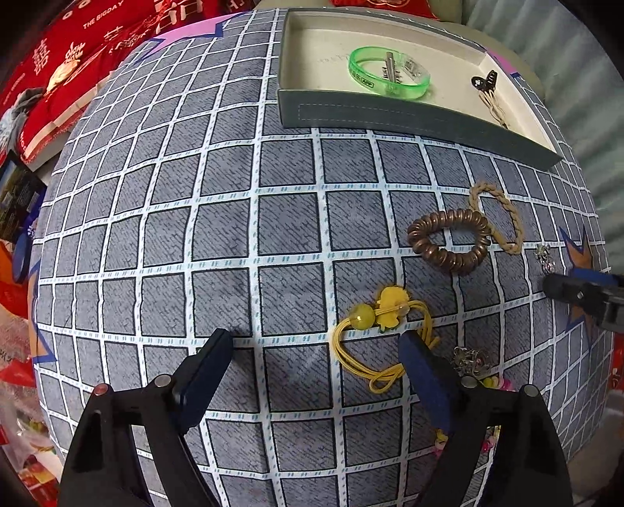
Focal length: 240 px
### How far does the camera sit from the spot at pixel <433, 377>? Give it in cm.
roughly 7.1 cm

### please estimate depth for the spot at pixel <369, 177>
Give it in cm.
roughly 13.9 cm

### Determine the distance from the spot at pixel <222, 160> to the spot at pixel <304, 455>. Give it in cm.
roughly 18.6 cm

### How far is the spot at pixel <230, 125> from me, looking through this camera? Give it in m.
roughly 0.145 m

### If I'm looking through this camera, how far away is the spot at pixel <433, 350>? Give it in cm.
roughly 11.8 cm

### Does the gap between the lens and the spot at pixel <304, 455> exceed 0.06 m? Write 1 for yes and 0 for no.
1

